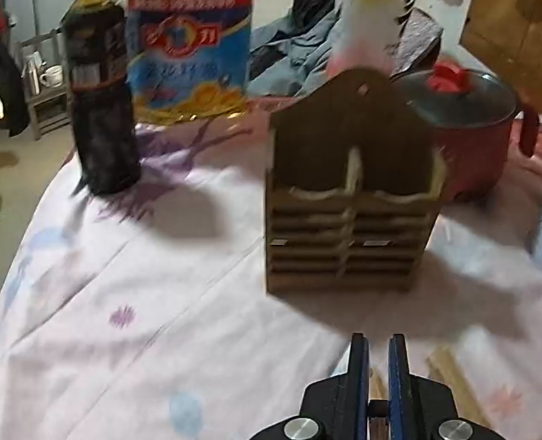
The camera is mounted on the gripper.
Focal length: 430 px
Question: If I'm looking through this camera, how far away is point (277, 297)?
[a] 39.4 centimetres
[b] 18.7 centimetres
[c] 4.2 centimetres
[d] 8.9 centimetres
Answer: a

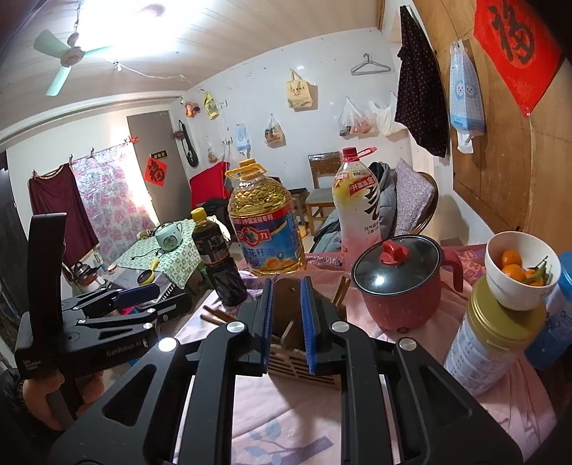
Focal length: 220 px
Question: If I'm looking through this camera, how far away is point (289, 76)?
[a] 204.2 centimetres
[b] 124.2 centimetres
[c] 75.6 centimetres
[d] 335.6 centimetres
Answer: a

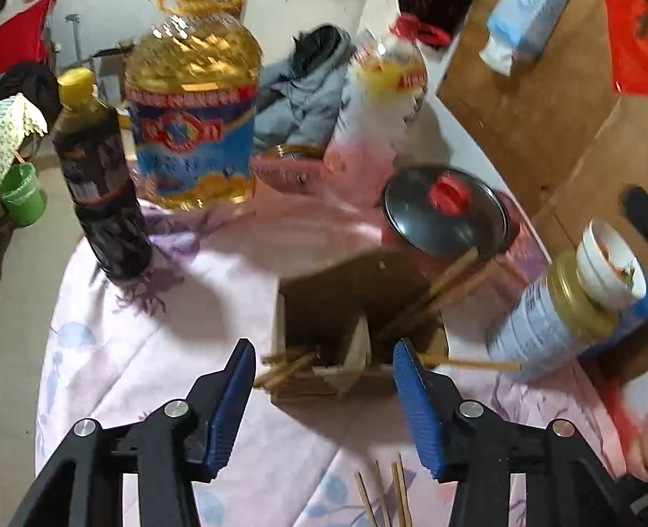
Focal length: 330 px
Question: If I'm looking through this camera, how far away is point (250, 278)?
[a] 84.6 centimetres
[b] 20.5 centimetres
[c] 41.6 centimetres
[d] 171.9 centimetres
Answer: c

